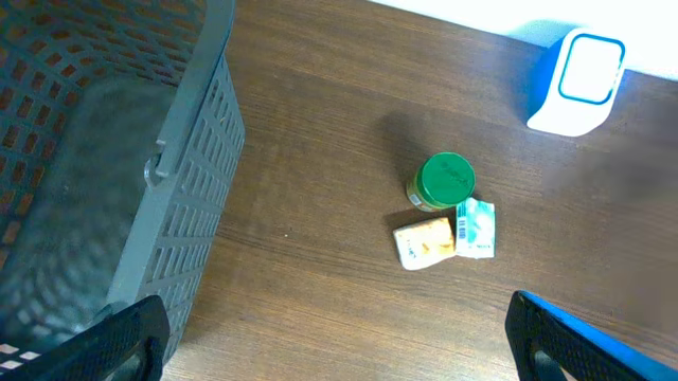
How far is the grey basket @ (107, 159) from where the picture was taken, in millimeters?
476 mm from the camera.
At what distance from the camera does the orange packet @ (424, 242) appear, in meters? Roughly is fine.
Looks like 0.46 m.
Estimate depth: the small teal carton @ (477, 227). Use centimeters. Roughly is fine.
About 46 cm from the camera.
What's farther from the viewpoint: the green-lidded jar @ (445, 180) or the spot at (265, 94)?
I think the spot at (265, 94).
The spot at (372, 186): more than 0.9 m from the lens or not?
No
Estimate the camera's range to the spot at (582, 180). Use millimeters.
Estimated at 521 mm.
